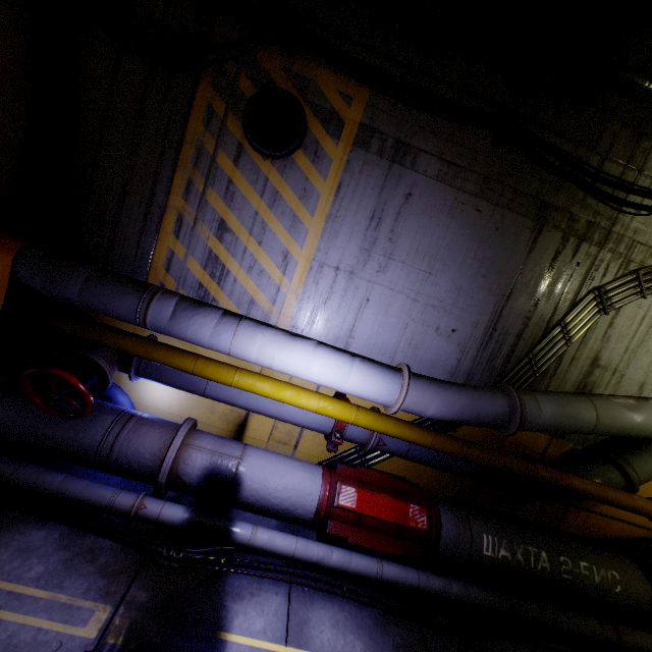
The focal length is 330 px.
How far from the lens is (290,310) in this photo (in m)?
4.75

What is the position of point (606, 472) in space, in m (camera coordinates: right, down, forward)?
(4.12, 2.15, 4.79)

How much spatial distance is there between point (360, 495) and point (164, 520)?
2228mm

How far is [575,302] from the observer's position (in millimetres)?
4922

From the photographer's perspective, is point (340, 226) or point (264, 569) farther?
point (340, 226)

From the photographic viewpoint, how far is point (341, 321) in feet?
15.8

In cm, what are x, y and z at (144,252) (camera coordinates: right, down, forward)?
(-251, -102, 450)

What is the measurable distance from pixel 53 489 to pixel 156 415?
66.1 inches

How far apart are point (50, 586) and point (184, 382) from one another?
82.4 inches

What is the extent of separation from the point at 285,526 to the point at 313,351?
238 cm

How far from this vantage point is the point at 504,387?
162 inches

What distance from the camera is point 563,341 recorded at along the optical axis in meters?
4.95

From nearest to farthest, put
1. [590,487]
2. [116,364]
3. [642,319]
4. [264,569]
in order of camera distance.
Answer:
[264,569]
[116,364]
[590,487]
[642,319]

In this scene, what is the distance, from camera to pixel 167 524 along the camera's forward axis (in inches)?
135

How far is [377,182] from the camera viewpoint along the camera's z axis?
4.46m

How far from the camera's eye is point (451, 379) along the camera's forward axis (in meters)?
5.08

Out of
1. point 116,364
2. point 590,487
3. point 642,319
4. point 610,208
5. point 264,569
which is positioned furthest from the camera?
point 642,319

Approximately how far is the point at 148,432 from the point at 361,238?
145 inches

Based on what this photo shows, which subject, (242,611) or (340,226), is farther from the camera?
(340,226)

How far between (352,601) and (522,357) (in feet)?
13.2

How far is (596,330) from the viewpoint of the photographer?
503cm

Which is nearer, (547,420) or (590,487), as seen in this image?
(547,420)

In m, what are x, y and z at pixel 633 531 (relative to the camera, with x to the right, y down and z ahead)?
(5.46, 3.65, 5.80)
